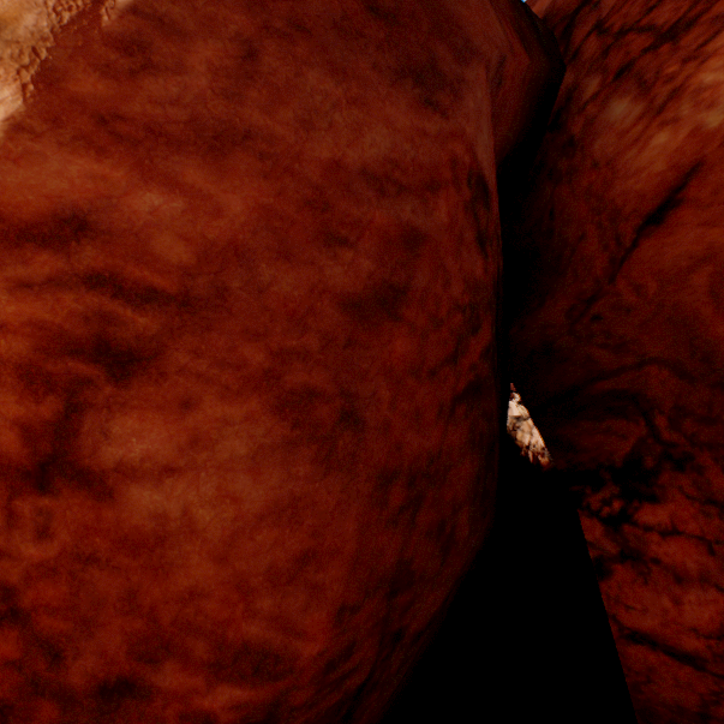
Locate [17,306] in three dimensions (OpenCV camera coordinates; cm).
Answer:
(-134, -21, 150)

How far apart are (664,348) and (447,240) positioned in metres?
2.71

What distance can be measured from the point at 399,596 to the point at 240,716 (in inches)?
41.9

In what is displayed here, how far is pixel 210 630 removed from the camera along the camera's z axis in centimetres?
171

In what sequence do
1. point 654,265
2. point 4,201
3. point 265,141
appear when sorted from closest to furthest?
point 4,201 < point 265,141 < point 654,265

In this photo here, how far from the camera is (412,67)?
2195 millimetres

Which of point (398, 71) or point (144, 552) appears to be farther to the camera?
point (398, 71)

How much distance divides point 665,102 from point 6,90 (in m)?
4.66

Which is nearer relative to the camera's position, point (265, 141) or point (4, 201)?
point (4, 201)

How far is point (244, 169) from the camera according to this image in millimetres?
1836

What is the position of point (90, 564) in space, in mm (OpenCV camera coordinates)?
(-1131, 847, 1591)

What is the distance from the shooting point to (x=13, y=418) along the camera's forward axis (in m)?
1.50

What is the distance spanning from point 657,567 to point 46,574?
4686 mm

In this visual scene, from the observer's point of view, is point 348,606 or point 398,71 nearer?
point 348,606

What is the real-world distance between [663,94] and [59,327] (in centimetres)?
484

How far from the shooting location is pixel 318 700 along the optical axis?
2.07 metres

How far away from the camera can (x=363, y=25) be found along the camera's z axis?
84.8 inches

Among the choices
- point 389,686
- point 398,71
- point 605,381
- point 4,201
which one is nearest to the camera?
point 4,201

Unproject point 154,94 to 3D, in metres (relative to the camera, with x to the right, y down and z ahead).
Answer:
(-0.95, -1.22, 1.77)

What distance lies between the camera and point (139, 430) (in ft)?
5.27

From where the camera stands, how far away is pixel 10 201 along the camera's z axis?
154cm

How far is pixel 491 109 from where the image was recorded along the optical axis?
9.61 feet

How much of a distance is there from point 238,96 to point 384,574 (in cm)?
264
